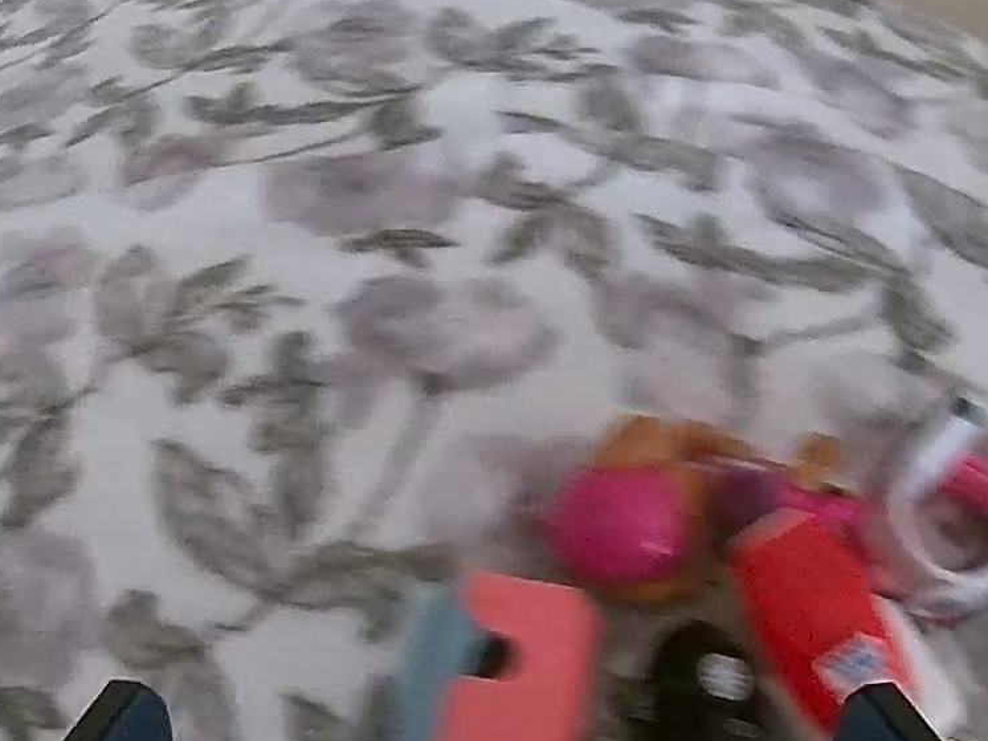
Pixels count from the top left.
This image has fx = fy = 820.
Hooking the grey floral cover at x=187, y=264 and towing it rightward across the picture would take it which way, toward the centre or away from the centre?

toward the centre

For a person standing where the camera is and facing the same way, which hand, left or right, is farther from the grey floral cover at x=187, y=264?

right

